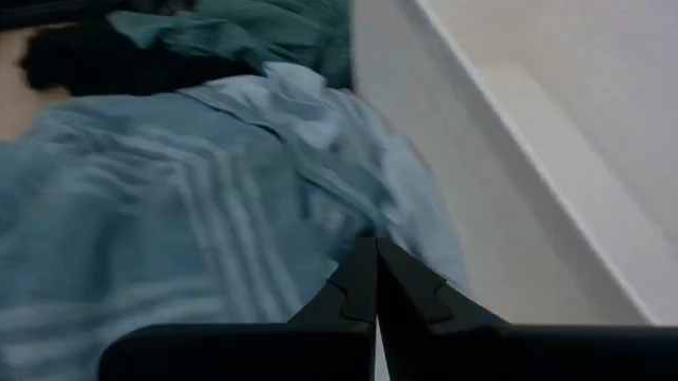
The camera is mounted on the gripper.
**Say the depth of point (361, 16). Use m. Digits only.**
0.332

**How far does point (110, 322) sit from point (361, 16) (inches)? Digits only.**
12.5

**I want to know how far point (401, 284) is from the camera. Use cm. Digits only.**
7.3

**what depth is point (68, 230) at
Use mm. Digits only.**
210

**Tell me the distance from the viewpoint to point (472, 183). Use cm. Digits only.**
21.9

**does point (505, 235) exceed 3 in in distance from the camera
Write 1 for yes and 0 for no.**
1

